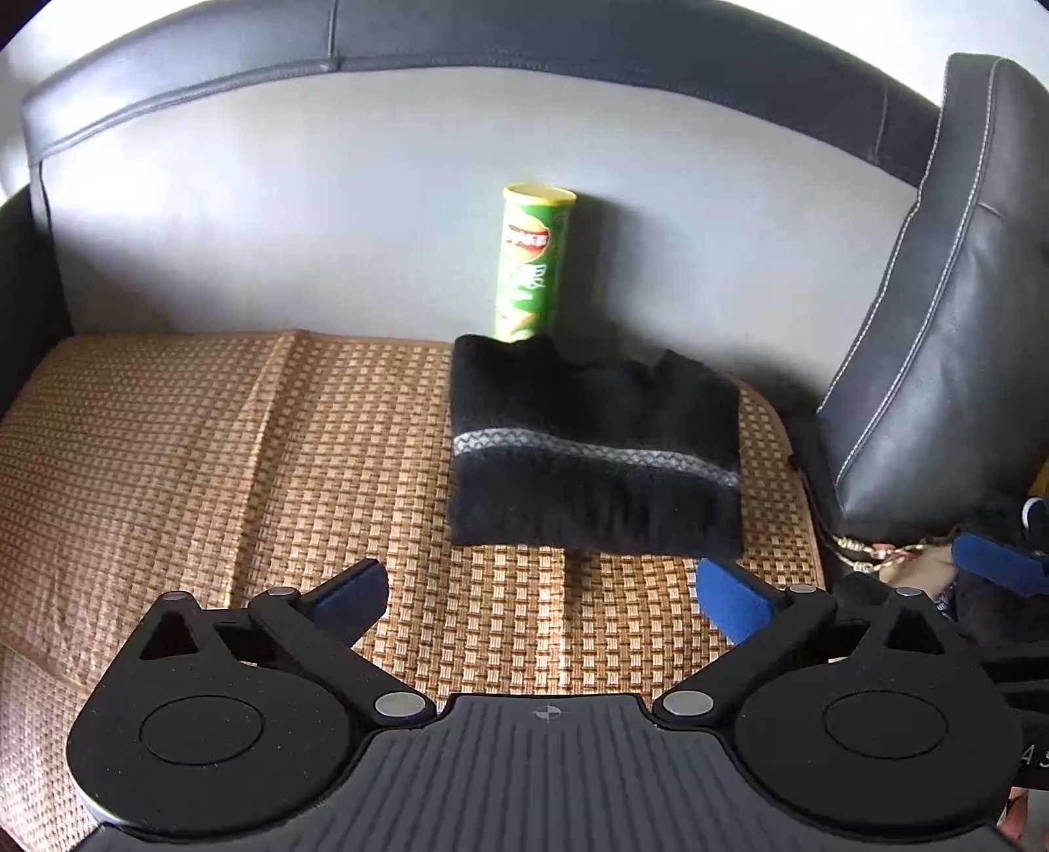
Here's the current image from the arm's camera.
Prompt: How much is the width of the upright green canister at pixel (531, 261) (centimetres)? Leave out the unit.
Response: 6.5

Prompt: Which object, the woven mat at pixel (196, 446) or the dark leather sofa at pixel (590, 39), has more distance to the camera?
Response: woven mat

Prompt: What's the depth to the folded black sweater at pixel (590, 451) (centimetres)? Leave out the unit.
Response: 44.9

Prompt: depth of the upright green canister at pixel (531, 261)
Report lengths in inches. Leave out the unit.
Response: 18.7

